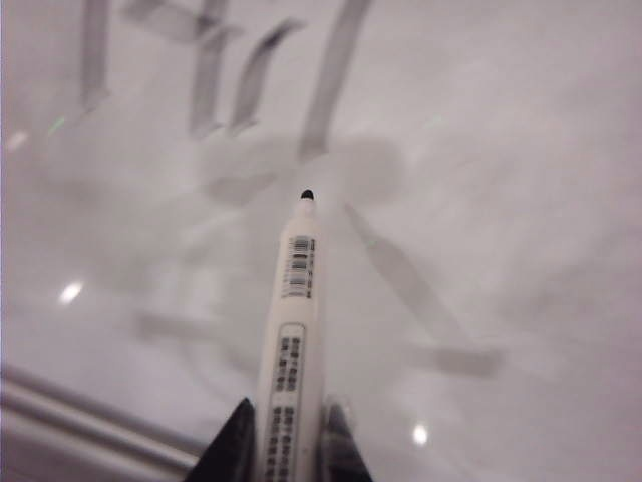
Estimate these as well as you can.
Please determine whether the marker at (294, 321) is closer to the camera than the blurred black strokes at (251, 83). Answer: Yes
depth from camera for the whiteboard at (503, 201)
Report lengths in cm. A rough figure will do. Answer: 18 cm
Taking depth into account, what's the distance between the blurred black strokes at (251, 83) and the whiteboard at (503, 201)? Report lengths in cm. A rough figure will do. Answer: 10 cm
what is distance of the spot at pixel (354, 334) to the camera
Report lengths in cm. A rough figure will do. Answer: 23 cm
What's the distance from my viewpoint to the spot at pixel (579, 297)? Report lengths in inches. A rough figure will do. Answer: 8 in
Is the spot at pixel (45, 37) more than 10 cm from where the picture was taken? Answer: Yes
